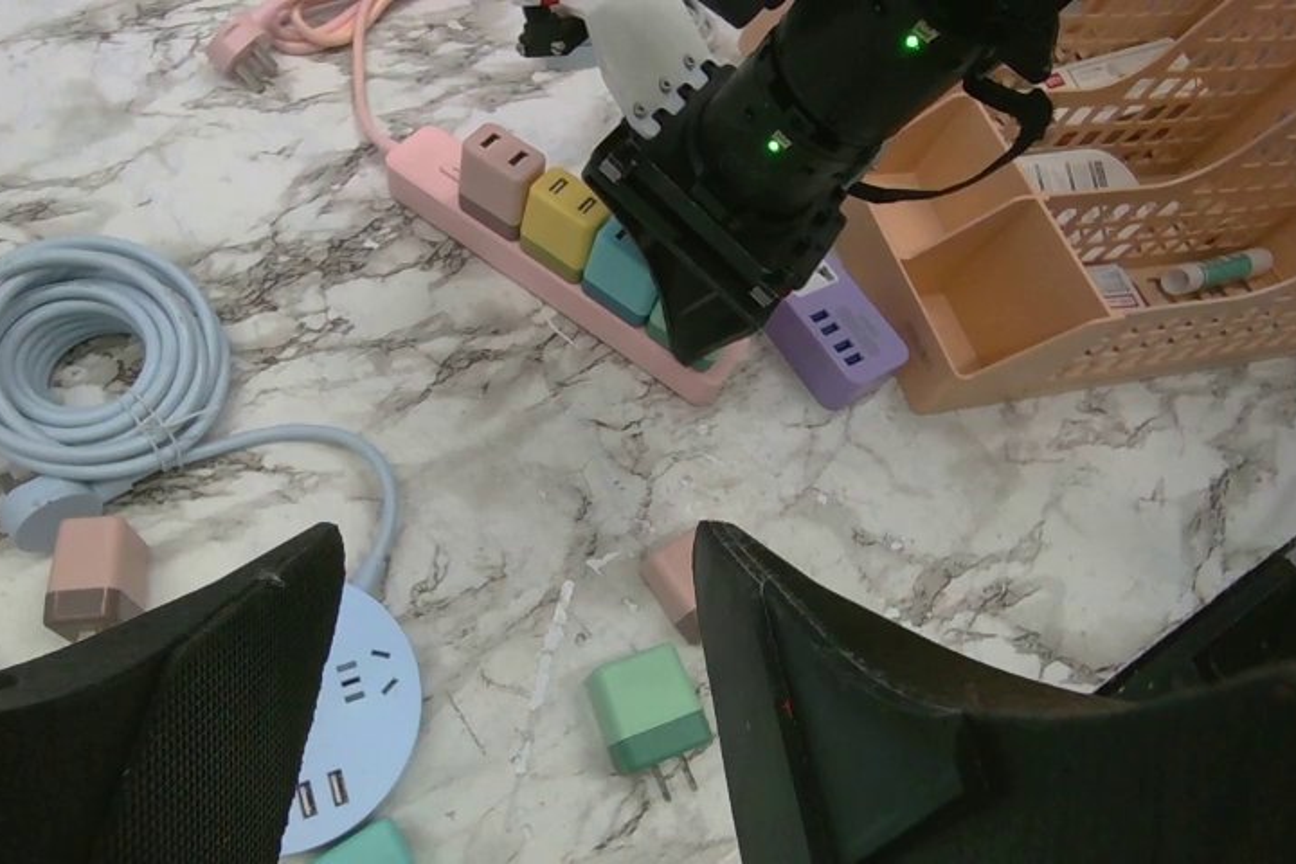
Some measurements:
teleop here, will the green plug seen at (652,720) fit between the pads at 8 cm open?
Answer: Yes
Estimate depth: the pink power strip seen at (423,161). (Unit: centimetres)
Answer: 44.5 cm.
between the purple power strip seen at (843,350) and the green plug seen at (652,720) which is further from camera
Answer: The purple power strip is further.
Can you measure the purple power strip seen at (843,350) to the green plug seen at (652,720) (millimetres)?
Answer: 235 mm or so.
